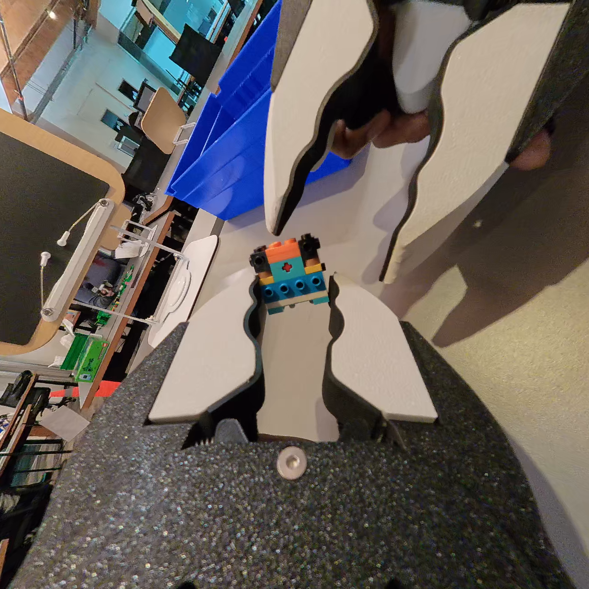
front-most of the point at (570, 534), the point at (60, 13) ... point at (570, 534)
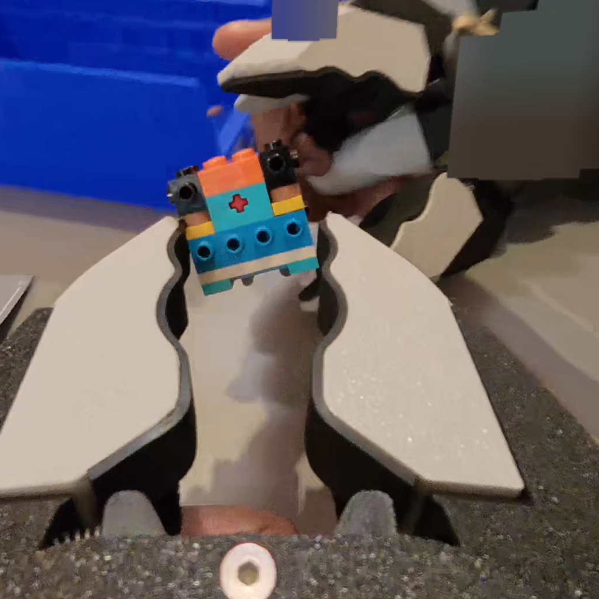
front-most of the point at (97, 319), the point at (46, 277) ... point at (97, 319)
